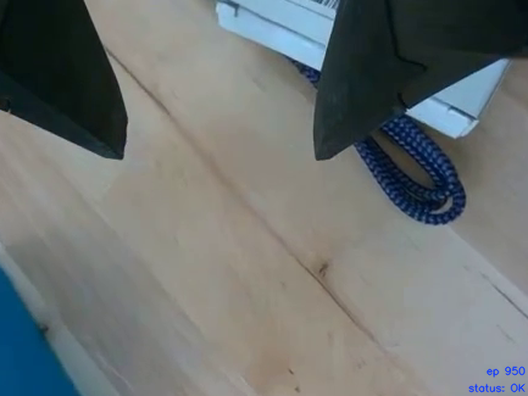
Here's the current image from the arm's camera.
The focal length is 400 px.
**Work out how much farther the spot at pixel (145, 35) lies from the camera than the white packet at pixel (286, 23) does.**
Approximately 1.7 inches.

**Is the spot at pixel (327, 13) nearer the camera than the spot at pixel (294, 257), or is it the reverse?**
Should be the spot at pixel (327, 13).

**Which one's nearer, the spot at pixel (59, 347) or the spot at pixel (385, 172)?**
The spot at pixel (385, 172).

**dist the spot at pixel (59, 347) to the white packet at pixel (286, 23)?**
They're about 6.0 inches apart.

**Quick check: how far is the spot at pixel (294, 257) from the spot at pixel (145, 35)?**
Just about 4.2 inches.

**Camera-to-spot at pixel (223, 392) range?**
5.7 inches or so.

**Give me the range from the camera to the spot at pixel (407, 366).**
It's roughly 5.3 inches from the lens.

